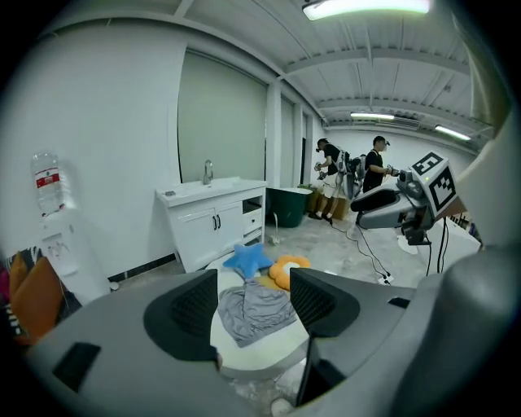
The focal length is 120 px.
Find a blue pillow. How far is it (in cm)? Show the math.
Position in the image: (248, 260)
Endpoints: (234, 268), (262, 249)
Apparent size = √((262 − 234)² + (268 − 249)²) = 34 px
Physical size ≈ 24.9 cm
Depth = focal length × physical size / apparent size = 120 × 24.9 / 34 = 87.9 cm
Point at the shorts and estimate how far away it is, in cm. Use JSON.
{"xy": [331, 182], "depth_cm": 173.5}
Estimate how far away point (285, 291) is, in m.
0.653
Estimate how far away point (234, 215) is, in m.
1.085
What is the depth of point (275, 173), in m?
2.184
